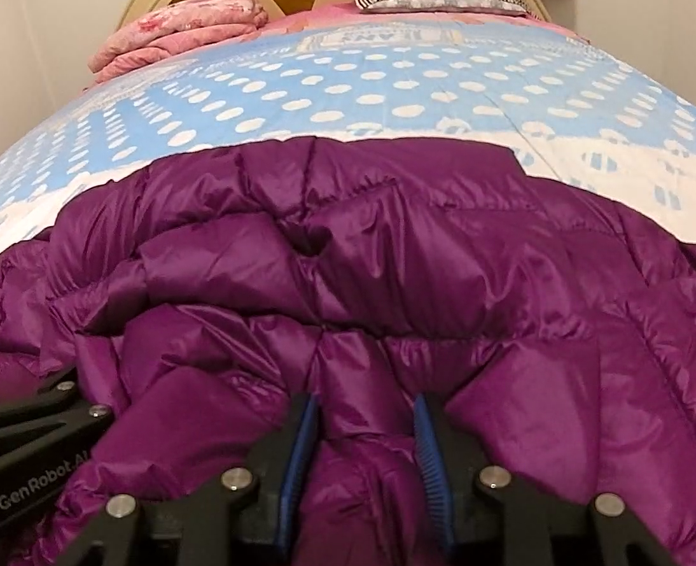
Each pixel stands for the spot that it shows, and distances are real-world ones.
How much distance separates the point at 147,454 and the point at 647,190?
0.30m

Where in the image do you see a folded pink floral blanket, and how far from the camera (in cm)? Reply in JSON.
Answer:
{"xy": [182, 28], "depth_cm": 91.8}

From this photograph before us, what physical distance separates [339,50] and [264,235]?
53.0cm

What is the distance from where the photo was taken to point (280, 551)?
0.06m

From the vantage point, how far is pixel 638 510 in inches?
2.54

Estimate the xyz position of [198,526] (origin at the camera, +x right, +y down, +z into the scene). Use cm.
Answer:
(-2.7, 4.3, 5.6)

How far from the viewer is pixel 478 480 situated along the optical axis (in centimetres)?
6.7

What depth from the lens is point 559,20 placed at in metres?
1.13

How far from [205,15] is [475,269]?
123.2cm

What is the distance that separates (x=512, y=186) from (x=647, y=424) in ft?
0.31

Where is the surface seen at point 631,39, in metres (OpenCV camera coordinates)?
(1.167, -1.055, 1.071)

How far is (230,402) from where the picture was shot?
102 millimetres

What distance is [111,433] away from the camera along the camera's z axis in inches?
3.34

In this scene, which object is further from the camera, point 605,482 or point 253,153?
point 253,153

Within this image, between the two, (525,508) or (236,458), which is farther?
(236,458)

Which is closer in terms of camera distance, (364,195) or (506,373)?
(506,373)

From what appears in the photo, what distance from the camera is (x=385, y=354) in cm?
11.8

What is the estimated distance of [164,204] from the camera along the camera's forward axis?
5.66 inches
